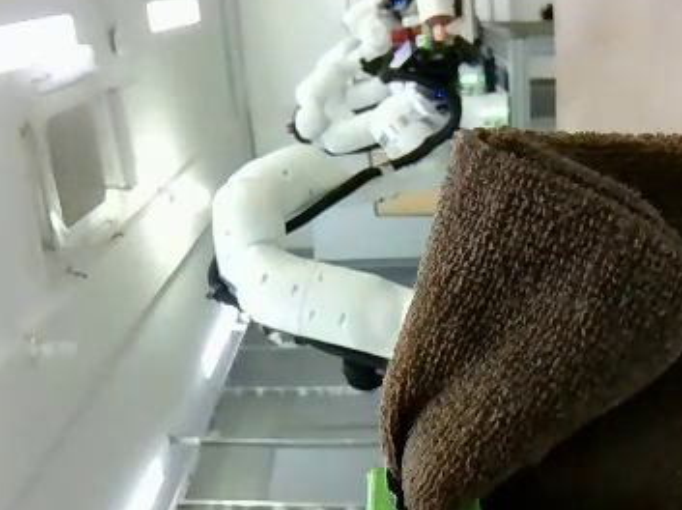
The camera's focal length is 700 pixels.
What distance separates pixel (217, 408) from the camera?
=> The depth is 4.794 meters.
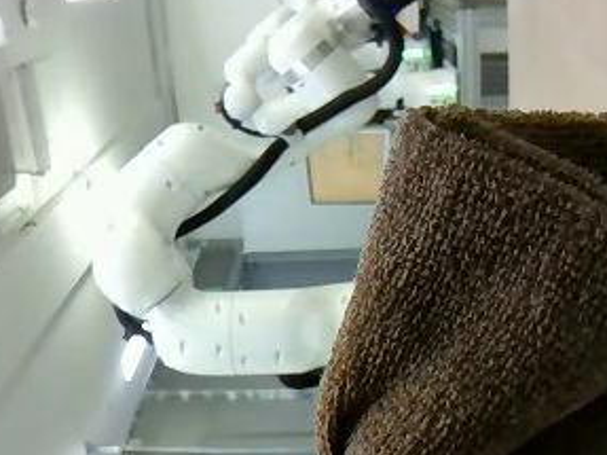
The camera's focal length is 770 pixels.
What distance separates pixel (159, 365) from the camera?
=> The depth is 5.195 meters.
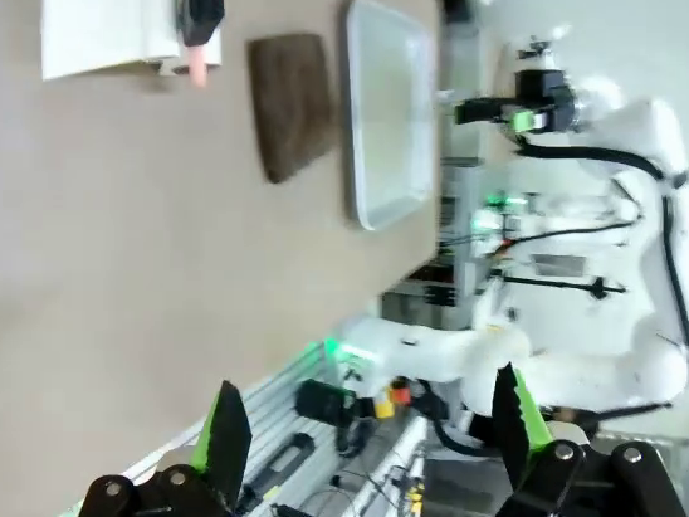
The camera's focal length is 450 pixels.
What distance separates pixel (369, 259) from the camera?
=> The depth is 0.774 meters.
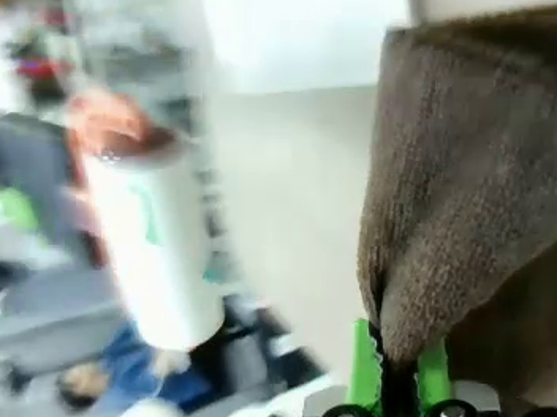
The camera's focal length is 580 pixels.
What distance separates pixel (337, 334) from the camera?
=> The depth is 0.556 meters.
